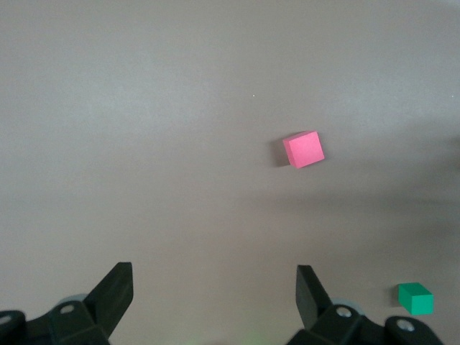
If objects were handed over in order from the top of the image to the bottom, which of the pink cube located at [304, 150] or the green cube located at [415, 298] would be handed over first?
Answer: the pink cube
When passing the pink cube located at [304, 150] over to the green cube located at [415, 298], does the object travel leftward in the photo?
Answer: no
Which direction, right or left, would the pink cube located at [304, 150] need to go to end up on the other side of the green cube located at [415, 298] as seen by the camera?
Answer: right
